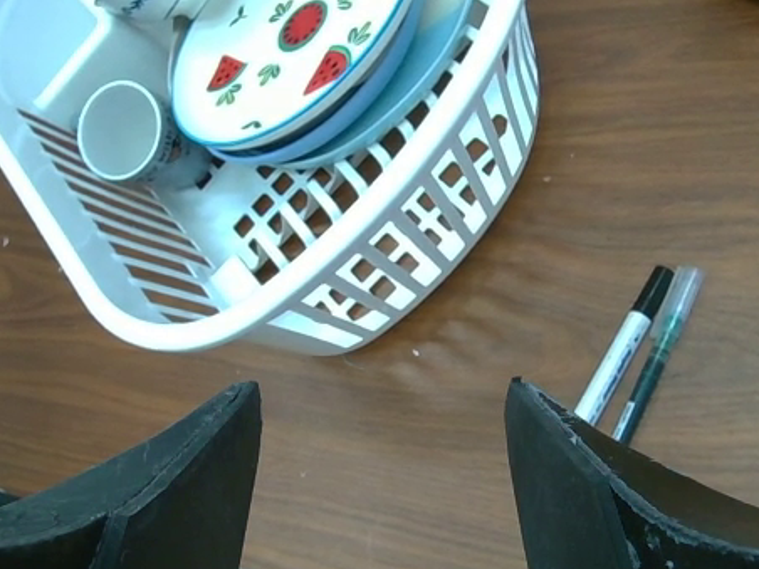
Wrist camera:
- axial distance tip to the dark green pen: 16.9cm.
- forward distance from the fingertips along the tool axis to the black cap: 16.3cm.
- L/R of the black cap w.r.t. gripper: Right.
